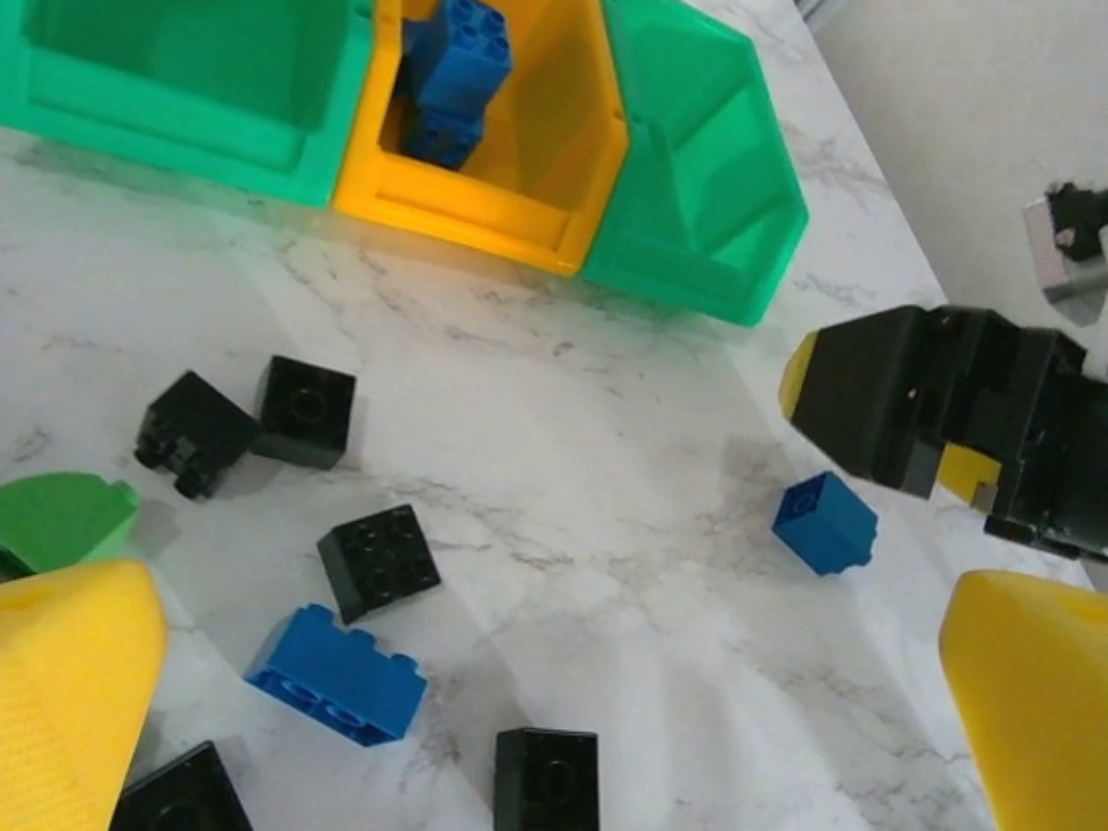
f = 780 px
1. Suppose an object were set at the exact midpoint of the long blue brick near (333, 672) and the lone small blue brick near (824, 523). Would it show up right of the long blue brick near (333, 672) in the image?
Yes
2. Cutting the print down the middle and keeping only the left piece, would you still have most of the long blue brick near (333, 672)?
Yes
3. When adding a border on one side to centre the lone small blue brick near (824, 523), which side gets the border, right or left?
Right
